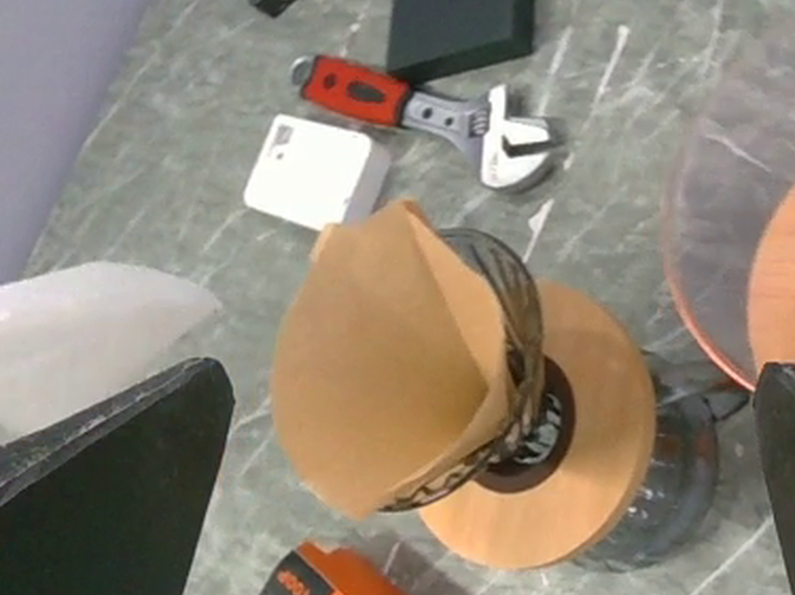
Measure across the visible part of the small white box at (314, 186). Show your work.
Physical size ~ 7.0 cm
Edge pixels: (301, 225), (335, 127)
Size in the image = sqrt((335 - 301)**2 + (225 - 127)**2) = 104 px
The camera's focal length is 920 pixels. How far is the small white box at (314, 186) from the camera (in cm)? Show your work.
Depth = focal length * physical size / size in the image = 920 * 7.0 / 104 = 61.9 cm
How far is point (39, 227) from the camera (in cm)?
84.6
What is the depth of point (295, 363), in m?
0.342
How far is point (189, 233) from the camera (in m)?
0.709
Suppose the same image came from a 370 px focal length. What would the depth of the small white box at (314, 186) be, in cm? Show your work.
Depth = focal length * physical size / size in the image = 370 * 7.0 / 104 = 24.9 cm
